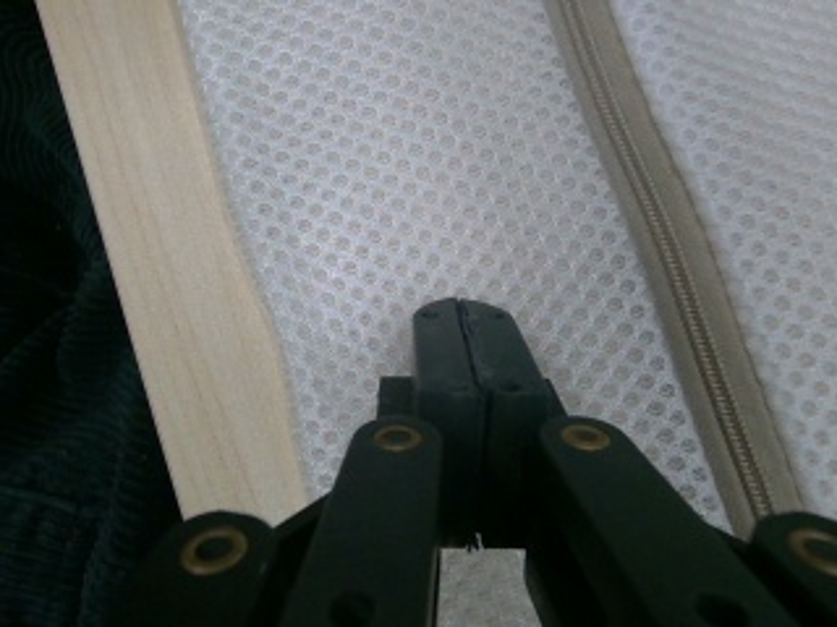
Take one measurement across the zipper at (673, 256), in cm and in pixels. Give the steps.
Physical size ~ 1.2 cm
Edge pixels: (647, 266), (708, 244)
Size in pixels = sqrt((708 - 647)**2 + (266 - 244)**2) = 65 px
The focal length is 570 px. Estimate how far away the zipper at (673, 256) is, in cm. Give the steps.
Distance from the camera = focal length * physical size / size in pixels = 570 * 1.2 / 65 = 10.5 cm
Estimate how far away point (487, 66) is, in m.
0.120
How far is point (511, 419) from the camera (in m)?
0.068
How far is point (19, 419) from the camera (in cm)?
15.4
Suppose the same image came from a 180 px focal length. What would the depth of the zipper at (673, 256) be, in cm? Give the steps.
Distance from the camera = focal length * physical size / size in pixels = 180 * 1.2 / 65 = 3.3 cm
